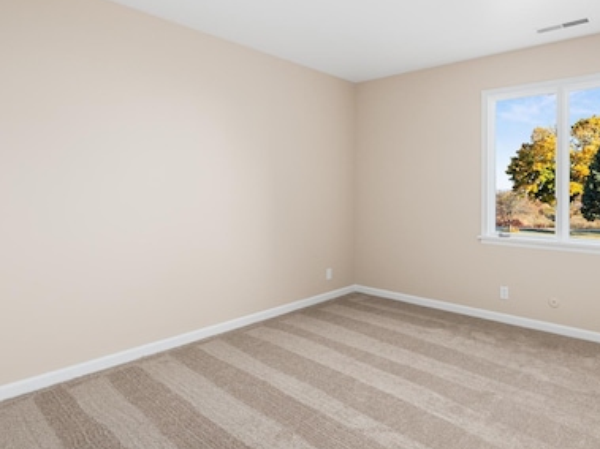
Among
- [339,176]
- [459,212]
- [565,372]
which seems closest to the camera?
[565,372]

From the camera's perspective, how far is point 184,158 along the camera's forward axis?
3481mm

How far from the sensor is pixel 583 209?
336 centimetres

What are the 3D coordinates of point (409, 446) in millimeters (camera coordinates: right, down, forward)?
(563, 1107, 2098)

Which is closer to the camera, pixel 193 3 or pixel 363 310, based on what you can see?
pixel 193 3

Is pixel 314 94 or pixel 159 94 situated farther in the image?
pixel 314 94

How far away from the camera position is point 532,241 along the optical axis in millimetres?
3594

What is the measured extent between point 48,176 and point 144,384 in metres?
1.51

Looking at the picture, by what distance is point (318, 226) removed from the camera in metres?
4.67

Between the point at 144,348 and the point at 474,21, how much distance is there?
143 inches

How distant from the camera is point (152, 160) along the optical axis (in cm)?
331

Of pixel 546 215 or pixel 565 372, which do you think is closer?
pixel 565 372

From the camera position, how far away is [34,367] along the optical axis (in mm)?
2874

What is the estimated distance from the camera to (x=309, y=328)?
3869 mm

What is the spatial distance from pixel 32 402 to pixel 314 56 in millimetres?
3510

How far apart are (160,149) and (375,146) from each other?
251 cm

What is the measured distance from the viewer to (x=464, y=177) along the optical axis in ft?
13.1

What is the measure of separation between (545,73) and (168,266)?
12.1ft

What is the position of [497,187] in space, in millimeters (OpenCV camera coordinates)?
(2003, -382, 3878)

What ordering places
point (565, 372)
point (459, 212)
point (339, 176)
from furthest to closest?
point (339, 176) > point (459, 212) > point (565, 372)

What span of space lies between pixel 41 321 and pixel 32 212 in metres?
0.71

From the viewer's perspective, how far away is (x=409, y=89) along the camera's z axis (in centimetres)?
437

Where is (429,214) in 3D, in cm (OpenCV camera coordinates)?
(144, -13, 433)
